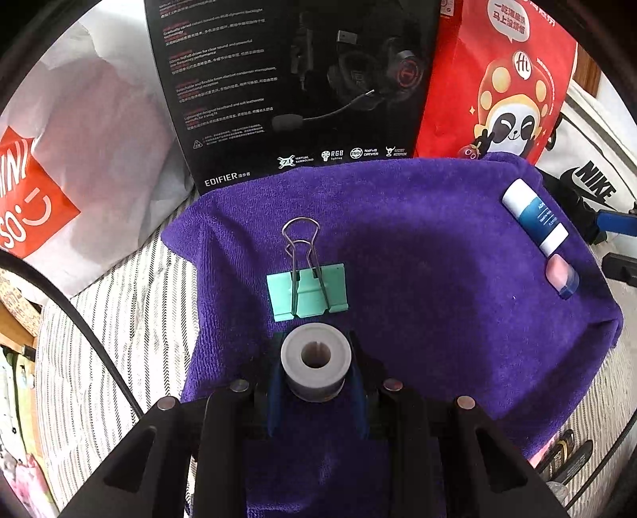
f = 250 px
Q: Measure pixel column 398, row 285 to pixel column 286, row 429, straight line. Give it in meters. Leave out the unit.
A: 0.103
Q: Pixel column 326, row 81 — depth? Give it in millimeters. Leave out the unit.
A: 134
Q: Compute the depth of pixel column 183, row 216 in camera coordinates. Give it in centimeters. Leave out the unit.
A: 13.4
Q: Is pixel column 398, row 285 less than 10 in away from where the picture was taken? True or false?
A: true
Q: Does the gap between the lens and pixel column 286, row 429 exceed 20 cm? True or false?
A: false
